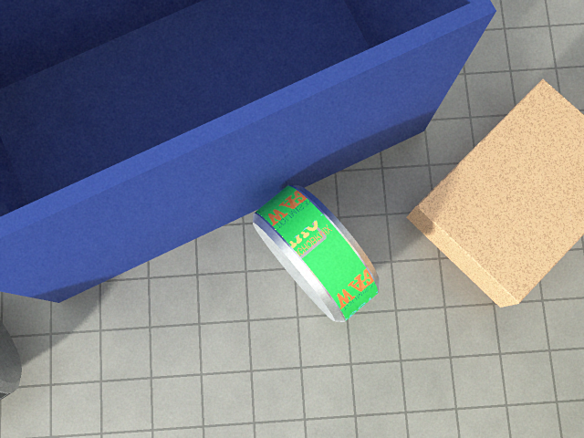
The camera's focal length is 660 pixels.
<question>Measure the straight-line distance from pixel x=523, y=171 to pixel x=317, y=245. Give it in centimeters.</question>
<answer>approximately 15.0 cm</answer>
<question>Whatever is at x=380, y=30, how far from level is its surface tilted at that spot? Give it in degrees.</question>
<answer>approximately 90 degrees</answer>
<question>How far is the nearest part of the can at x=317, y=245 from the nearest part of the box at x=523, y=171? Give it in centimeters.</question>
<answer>approximately 5.1 cm</answer>
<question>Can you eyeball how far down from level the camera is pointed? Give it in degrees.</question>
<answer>approximately 79 degrees</answer>
